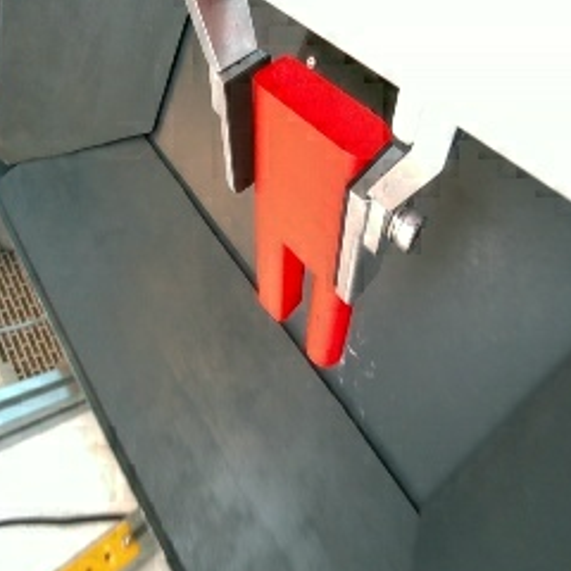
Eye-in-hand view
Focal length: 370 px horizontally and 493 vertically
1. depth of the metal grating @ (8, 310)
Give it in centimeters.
107.7
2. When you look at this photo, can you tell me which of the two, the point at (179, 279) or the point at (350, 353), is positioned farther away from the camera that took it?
point at (179, 279)
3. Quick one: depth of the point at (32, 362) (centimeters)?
98.1
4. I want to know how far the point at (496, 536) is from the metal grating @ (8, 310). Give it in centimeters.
126.6
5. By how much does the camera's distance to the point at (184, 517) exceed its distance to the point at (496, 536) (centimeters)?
8.0
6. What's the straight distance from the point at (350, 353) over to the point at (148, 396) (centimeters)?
22.8
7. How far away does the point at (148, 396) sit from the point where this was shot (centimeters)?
41.3
